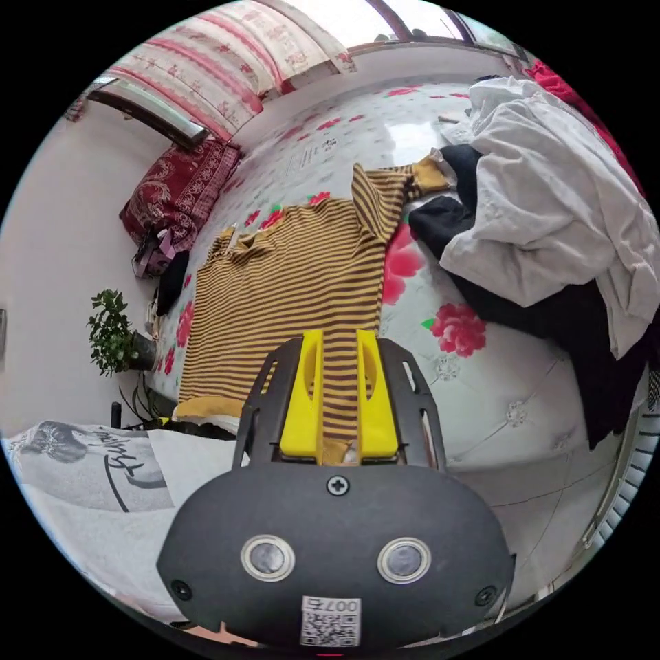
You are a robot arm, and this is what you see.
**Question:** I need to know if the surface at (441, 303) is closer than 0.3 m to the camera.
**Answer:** yes

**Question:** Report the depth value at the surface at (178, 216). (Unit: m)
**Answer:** 0.760

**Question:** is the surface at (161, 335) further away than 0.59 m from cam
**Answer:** yes

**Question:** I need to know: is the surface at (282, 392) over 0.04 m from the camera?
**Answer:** yes

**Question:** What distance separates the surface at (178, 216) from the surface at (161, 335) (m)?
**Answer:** 0.689

